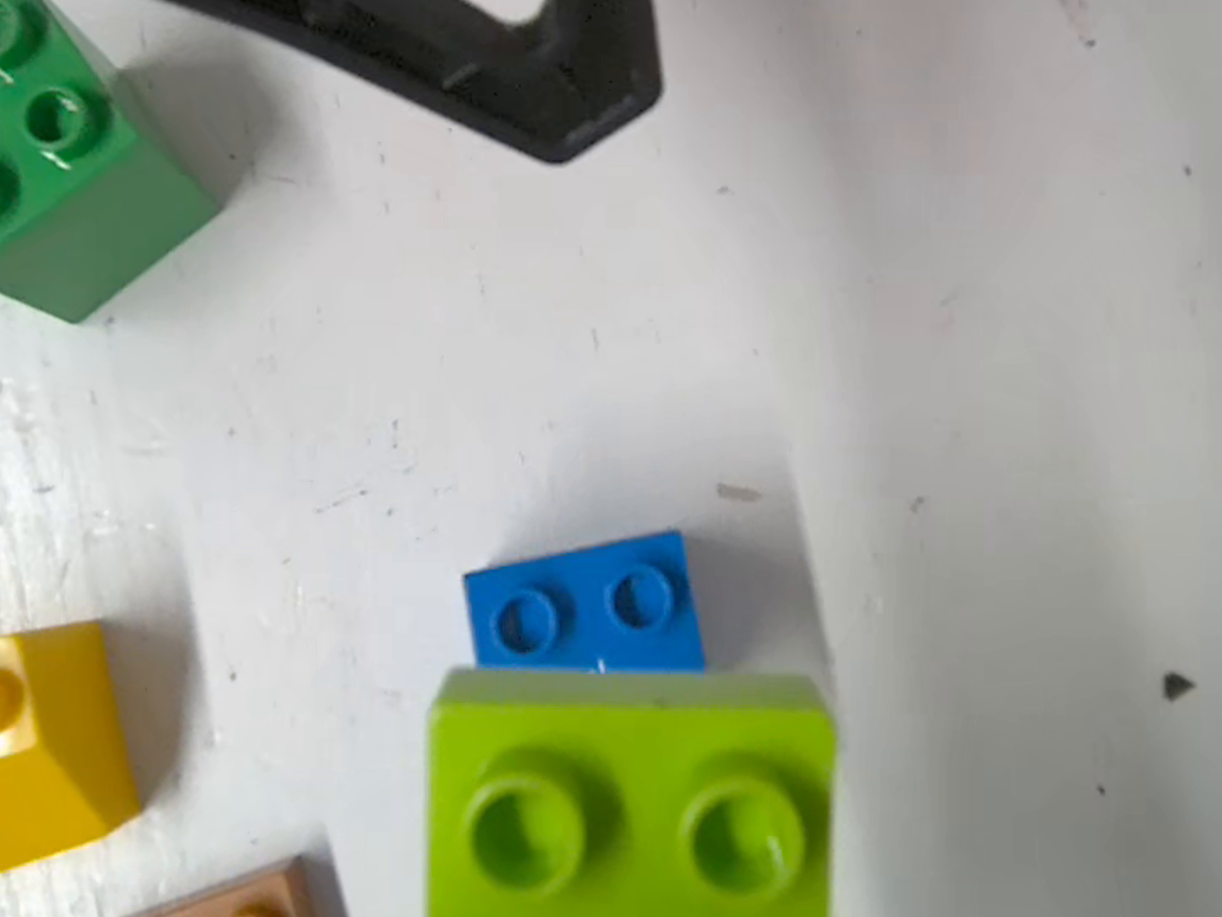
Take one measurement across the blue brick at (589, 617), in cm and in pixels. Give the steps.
Actual span ≈ 3.3 cm
Edges: (473, 639), (693, 599)
Span in pixels = √((693 − 473)² + (639 − 599)²) = 224 px
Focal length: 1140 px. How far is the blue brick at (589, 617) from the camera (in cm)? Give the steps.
Distance from the camera = focal length × actual span / span in pixels = 1140 × 3.3 / 224 = 16.8 cm
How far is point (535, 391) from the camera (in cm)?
20.1
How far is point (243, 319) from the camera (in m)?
0.200
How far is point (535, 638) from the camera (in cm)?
17.1
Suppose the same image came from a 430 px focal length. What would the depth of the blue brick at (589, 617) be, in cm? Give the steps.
Distance from the camera = focal length × actual span / span in pixels = 430 × 3.3 / 224 = 6.3 cm
